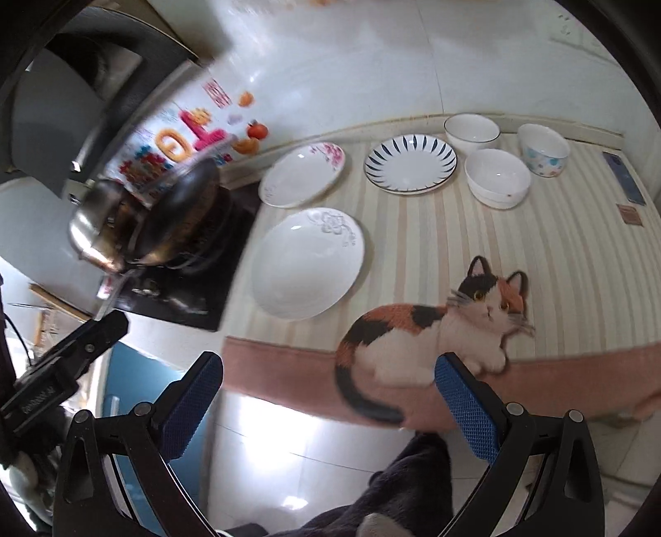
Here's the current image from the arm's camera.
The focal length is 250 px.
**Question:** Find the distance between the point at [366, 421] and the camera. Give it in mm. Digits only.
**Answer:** 283

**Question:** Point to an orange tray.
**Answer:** not in the image

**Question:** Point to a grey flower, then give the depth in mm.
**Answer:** [307, 262], 443 mm

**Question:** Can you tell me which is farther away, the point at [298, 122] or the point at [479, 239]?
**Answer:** point at [298, 122]

